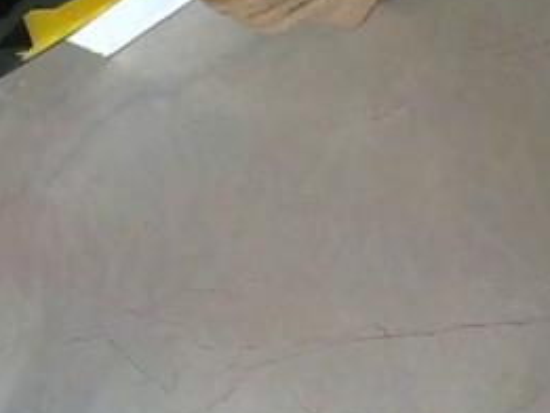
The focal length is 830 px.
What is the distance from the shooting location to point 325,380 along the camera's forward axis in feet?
0.934

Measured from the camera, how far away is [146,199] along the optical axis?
39.6 cm

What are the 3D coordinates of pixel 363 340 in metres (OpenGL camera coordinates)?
(0.030, -0.045, -0.278)

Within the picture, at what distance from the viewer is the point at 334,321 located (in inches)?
11.39

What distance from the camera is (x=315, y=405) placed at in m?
0.285

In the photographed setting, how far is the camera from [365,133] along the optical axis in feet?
0.991

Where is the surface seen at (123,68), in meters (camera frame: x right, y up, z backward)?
(-0.078, 0.072, -0.444)

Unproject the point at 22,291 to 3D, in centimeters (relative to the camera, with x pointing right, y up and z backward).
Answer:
(-13.4, -4.6, -45.9)

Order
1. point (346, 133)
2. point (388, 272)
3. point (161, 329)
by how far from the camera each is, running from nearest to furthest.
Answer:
point (388, 272), point (346, 133), point (161, 329)

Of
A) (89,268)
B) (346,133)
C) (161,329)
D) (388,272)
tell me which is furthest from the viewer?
(89,268)

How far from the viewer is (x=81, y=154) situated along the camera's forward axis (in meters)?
0.453

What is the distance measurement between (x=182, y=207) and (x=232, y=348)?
0.077 meters

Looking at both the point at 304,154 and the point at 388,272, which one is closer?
the point at 388,272

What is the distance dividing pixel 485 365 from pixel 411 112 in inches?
3.71

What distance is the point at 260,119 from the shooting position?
1.146 ft

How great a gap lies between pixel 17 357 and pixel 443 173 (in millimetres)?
271

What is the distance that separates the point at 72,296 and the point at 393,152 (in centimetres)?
20.2

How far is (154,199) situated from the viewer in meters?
0.390

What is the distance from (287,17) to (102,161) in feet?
0.603

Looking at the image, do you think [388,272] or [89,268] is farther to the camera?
[89,268]

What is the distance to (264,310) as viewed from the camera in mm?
317

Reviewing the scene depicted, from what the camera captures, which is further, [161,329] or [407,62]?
[161,329]

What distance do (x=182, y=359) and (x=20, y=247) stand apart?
17.1cm
